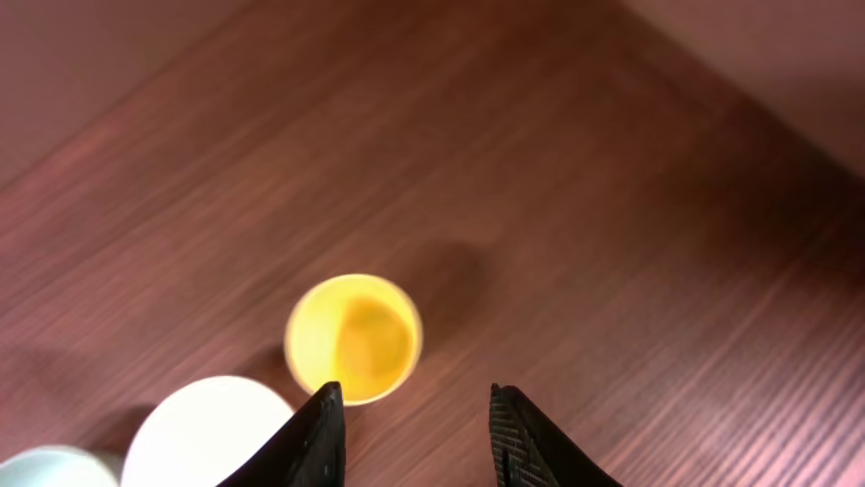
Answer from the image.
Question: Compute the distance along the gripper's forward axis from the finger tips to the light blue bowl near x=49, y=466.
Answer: The light blue bowl near x=49, y=466 is 13.1 centimetres ahead.

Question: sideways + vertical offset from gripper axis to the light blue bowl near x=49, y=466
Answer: Shift 25.7 centimetres left and 18.9 centimetres down.

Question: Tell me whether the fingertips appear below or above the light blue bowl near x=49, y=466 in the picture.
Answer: In the picture, the fingertips are above the light blue bowl near x=49, y=466.

